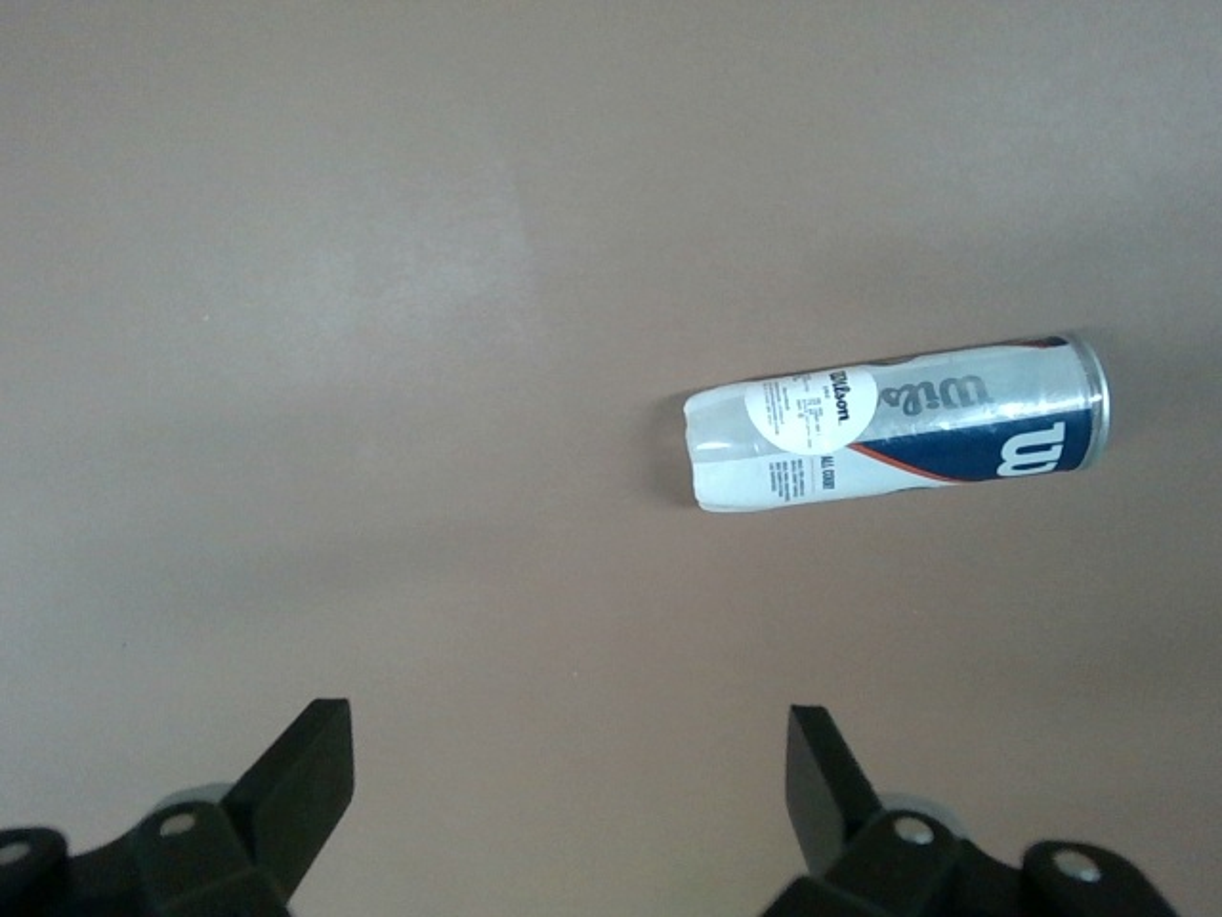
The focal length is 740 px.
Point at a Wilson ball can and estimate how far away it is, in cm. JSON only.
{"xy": [898, 426], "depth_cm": 38.7}
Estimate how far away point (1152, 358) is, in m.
0.430
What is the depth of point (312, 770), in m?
0.130
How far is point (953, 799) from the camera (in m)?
0.520
